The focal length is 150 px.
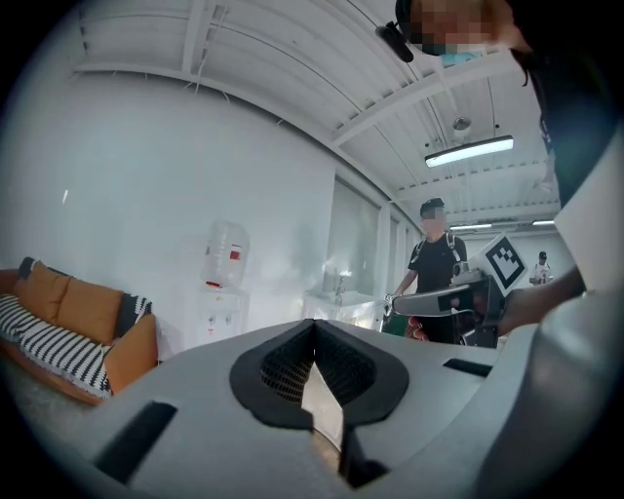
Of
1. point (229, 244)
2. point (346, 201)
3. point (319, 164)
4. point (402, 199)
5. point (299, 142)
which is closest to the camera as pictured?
point (229, 244)

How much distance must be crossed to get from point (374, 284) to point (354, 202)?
1624 mm

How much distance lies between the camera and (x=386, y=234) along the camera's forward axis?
2.837 metres

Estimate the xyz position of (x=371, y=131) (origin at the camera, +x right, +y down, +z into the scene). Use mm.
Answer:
(776, -1497, 1543)

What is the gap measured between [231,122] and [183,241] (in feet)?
4.184

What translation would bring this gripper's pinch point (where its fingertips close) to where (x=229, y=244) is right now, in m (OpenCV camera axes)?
(-0.568, -0.067, 0.814)

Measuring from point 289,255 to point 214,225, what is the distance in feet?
2.537

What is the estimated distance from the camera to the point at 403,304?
17.2 cm

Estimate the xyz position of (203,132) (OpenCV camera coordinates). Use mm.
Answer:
(-1024, -1078, 983)

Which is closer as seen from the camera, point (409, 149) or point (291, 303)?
point (291, 303)

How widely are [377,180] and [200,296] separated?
9.365 ft

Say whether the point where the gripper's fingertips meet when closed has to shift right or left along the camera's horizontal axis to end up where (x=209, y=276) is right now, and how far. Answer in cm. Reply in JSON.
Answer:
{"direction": "left", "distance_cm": 70.0}

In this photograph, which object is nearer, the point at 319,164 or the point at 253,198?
the point at 253,198

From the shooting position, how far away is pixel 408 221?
363.6 cm

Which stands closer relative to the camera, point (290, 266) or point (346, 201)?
point (290, 266)

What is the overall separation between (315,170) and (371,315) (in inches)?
74.76

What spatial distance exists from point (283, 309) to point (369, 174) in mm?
2354

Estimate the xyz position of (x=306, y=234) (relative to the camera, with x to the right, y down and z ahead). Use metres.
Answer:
(-0.061, -0.133, 1.633)

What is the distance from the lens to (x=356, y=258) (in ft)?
7.709

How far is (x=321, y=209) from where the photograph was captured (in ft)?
5.841

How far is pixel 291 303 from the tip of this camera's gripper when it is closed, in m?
1.475

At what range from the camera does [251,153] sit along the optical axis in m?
1.279

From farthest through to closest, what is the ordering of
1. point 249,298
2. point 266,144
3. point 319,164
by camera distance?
point 319,164 → point 266,144 → point 249,298

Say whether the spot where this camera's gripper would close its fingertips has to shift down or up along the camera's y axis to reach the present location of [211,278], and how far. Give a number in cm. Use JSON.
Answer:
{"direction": "down", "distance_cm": 16.3}

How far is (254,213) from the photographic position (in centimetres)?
129.8

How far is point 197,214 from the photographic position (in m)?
1.001

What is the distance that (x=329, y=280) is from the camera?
6.370ft
